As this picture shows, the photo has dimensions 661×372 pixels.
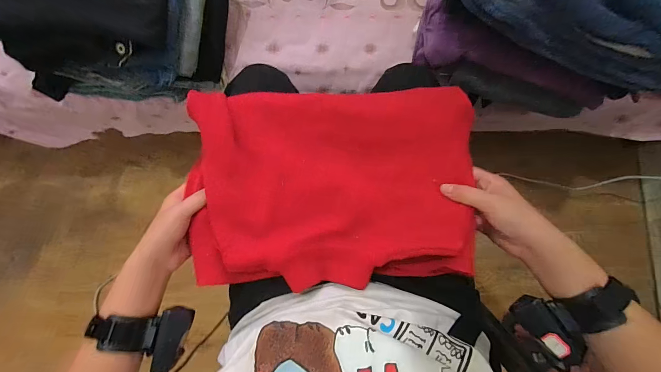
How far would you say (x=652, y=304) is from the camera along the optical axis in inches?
38.99

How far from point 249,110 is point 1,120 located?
2.087 ft

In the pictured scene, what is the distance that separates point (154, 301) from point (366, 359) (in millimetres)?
256

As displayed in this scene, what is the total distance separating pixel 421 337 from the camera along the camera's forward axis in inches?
12.95

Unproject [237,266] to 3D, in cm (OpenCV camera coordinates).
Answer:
(-11.2, 9.8, 37.8)

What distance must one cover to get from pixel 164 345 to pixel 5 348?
3.530ft

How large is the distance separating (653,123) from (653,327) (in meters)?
0.633

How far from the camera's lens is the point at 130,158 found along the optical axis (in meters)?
0.942

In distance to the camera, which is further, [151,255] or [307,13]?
[307,13]

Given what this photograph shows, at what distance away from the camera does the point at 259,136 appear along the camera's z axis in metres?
0.421

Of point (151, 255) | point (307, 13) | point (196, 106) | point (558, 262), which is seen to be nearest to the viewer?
point (558, 262)

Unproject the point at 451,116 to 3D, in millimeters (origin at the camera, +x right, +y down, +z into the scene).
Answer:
(154, -89, 398)

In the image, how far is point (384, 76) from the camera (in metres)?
0.527

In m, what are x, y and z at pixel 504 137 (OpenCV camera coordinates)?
(0.572, -0.159, 1.027)

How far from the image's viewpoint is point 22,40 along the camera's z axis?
1.567 feet

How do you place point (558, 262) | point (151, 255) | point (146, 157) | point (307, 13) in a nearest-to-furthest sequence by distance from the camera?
point (558, 262) → point (151, 255) → point (307, 13) → point (146, 157)

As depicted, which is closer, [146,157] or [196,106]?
[196,106]

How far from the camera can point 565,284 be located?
32.6 cm

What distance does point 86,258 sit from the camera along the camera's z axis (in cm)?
100.2

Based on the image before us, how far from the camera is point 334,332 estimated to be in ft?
1.064

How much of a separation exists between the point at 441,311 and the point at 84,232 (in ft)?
3.577

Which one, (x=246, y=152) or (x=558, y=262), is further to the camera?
(x=246, y=152)

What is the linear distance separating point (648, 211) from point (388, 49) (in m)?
1.031
